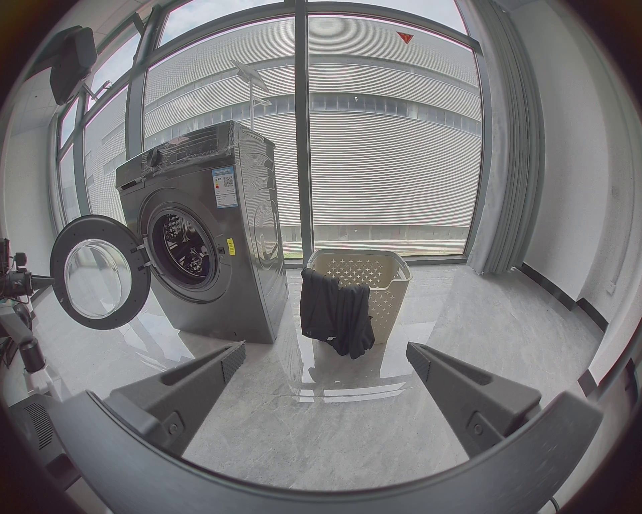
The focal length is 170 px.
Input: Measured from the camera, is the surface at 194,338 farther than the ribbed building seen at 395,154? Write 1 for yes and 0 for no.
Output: 0
